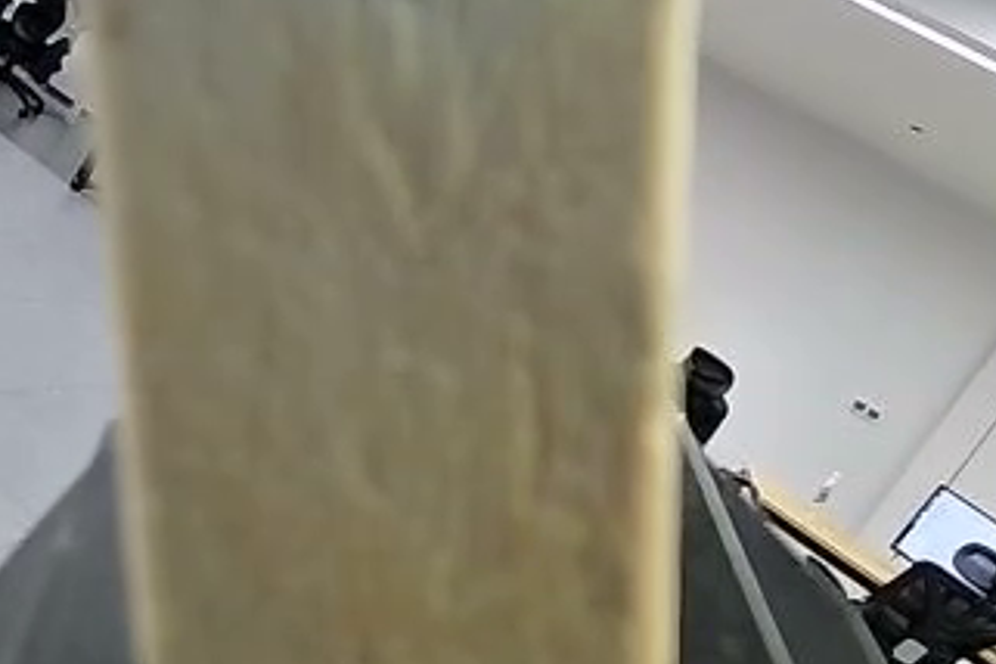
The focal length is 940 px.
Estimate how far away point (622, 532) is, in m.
0.05
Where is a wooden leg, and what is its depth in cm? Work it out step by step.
Pixel: (395, 206)
Endpoints: (103, 170), (684, 170)
Span in pixels = 684 - 103 = 581 px
Physical span: about 3.3 cm
Depth = focal length * physical span / span in pixels = 940 * 3.3 / 581 = 5.3 cm
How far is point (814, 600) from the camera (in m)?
0.07
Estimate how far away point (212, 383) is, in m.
0.05
